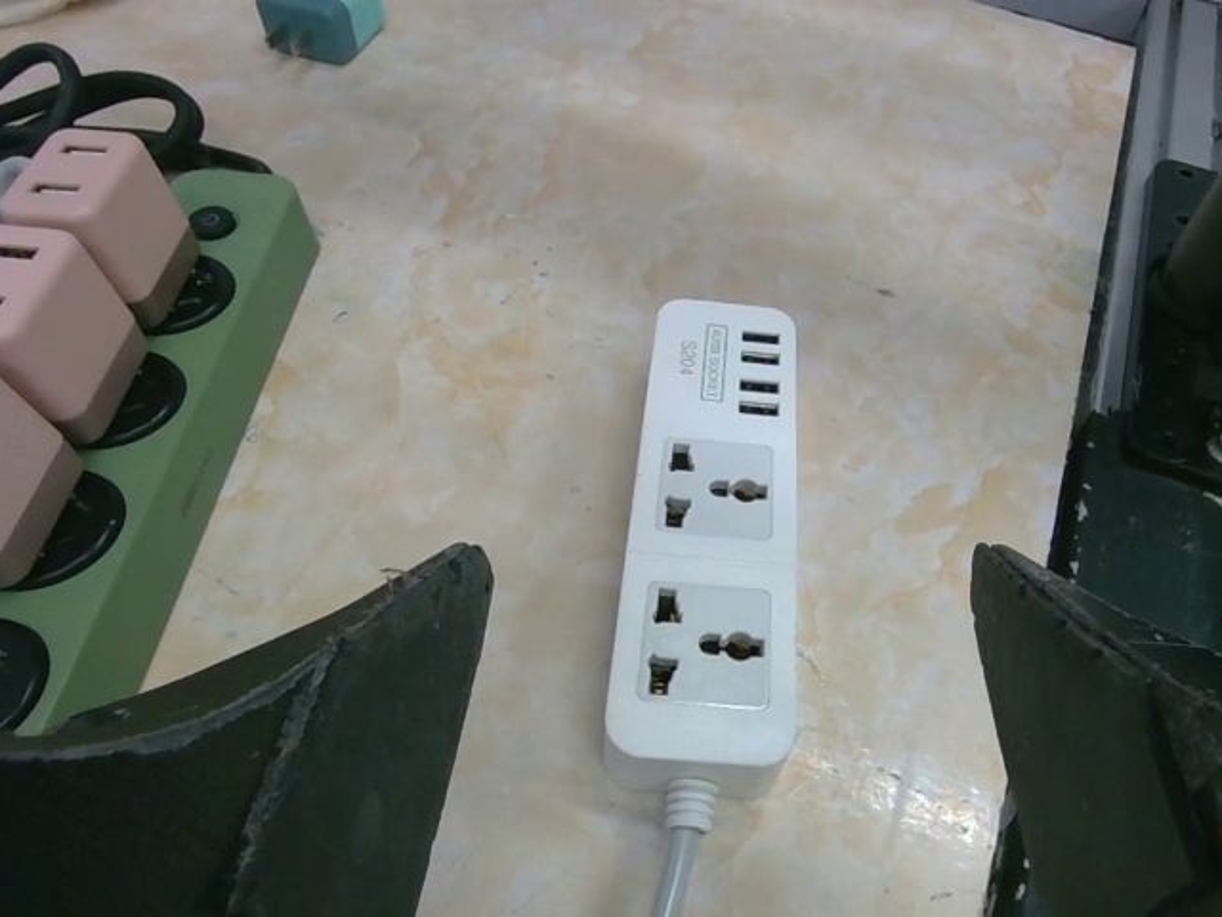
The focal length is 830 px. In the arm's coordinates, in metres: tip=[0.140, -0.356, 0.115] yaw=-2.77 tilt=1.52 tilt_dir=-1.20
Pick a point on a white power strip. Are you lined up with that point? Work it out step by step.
White power strip: pixel (715, 480)
Spot straight below the gripper: (706, 711)
Error right in the picture: about 0.000 m
Error up in the picture: about 0.070 m
Picture right, in the arm's axes = (cos(yaw), sin(yaw)) = (cos(-2.77), sin(-2.77)) = (-0.932, -0.363)
Picture up, in the arm's axes = (-sin(yaw), cos(yaw)) = (0.363, -0.932)
Move = error right * picture right + error up * picture up = 0.000 * (-0.932, -0.363) + 0.070 * (0.363, -0.932) = (0.025, -0.065) m
Target = tip + move = (0.140, -0.356) + (0.025, -0.065) = (0.165, -0.421) m
Distance to move = sqrt(0.025^2 + (-0.065)^2) = 0.070 m
Lined up (within 0.02 m)? 0.070 >= 0.02, so no
